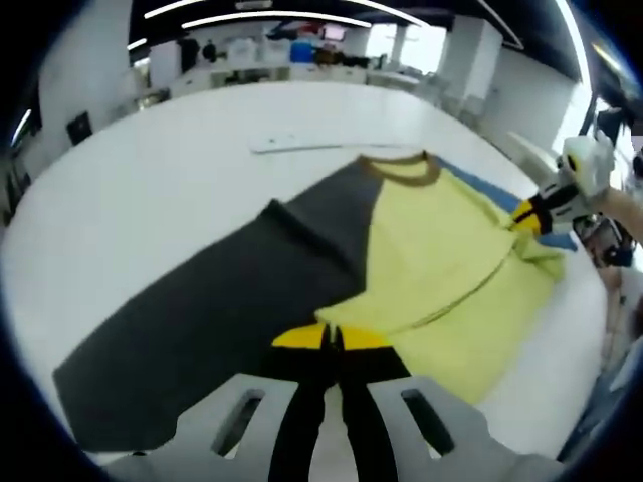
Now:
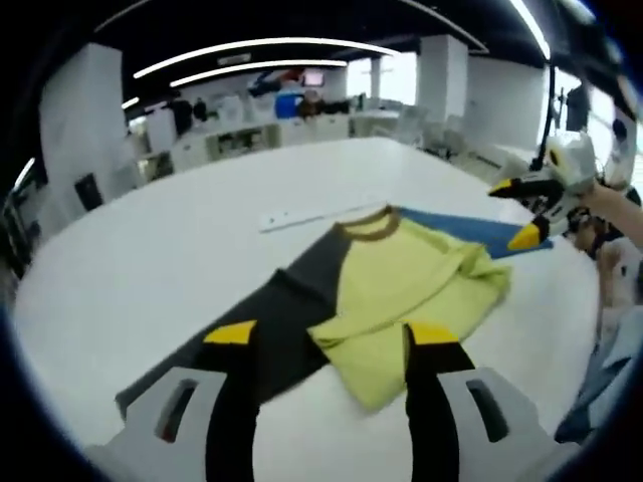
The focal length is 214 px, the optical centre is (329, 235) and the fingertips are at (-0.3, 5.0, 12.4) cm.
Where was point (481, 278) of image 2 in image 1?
[533, 262]
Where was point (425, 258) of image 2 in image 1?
[475, 223]
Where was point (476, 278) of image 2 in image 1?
[528, 261]
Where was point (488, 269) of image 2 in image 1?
[541, 252]
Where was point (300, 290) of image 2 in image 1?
[306, 237]
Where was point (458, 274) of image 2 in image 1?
[512, 253]
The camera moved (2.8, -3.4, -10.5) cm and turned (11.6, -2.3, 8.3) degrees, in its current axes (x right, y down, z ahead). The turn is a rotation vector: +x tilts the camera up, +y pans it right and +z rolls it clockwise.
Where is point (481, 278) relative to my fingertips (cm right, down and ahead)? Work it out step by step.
In image 1: (533, 262)
Lens distortion: too large to triangulate
Estimated depth: about 25.2 cm
Right of the camera: about 22.4 cm
Down from the camera: about 6.4 cm
Offset = (right, down, depth) - fingertips = (22.4, 6.4, 25.2) - (-0.3, 5.0, 12.4) = (22.7, 1.4, 12.8) cm
Between the fingers? no
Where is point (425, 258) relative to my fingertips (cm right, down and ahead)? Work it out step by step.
In image 1: (475, 223)
Lens distortion: too large to triangulate
Estimated depth: about 30.8 cm
Right of the camera: about 14.9 cm
Down from the camera: about 3.7 cm
Offset = (right, down, depth) - fingertips = (14.9, 3.7, 30.8) - (-0.3, 5.0, 12.4) = (15.2, -1.3, 18.4) cm
Between the fingers? no
